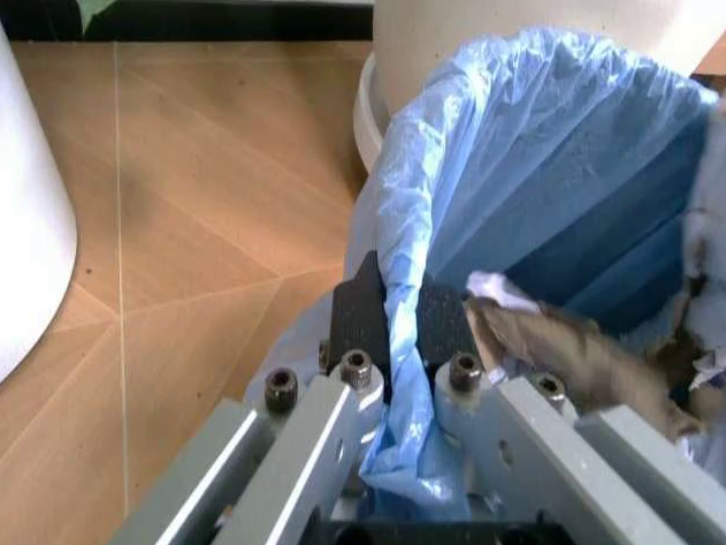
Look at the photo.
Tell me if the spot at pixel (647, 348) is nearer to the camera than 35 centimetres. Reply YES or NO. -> YES
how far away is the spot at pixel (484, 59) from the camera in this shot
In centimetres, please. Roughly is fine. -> Approximately 14 centimetres
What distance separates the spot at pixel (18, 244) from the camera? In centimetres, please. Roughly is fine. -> Approximately 36 centimetres
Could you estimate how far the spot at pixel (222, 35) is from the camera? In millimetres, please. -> Approximately 729 millimetres
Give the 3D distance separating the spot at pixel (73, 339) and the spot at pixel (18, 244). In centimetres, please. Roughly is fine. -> Approximately 10 centimetres
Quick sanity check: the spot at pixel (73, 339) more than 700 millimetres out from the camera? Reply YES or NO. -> NO
